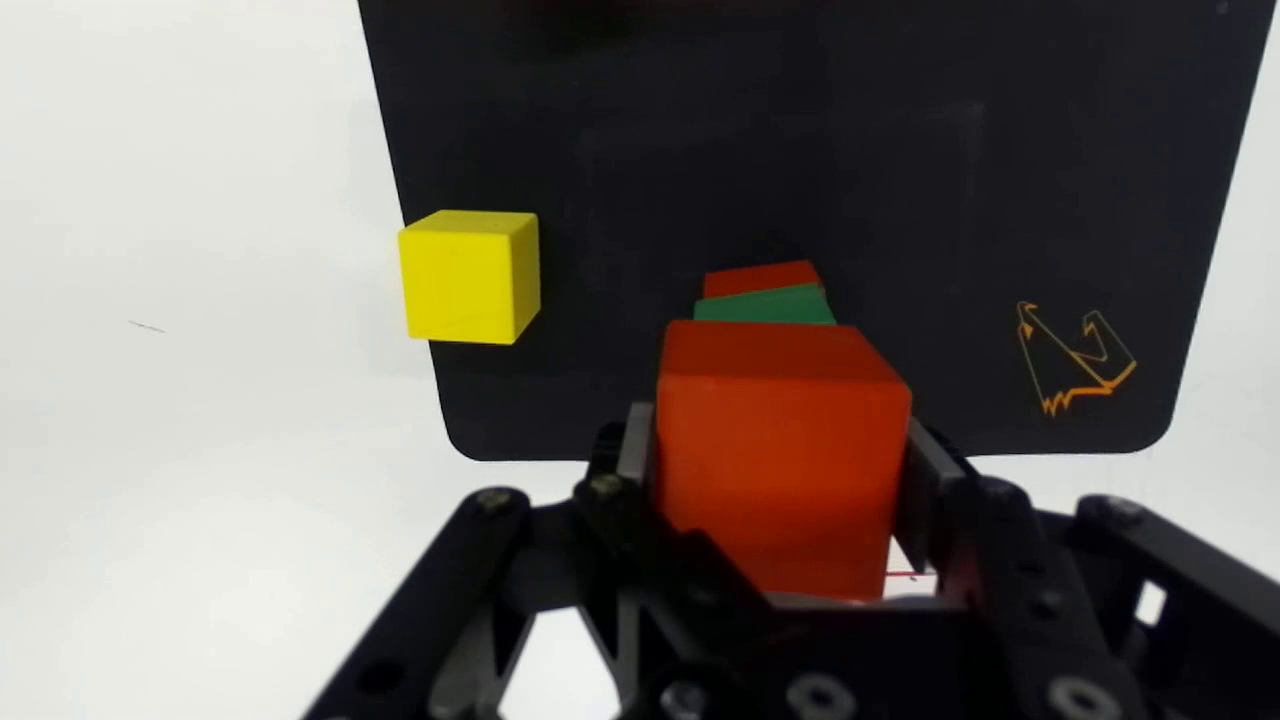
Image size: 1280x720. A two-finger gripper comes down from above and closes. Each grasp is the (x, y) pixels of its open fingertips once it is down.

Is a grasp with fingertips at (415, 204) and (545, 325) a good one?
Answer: Yes

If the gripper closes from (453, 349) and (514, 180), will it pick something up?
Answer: Yes

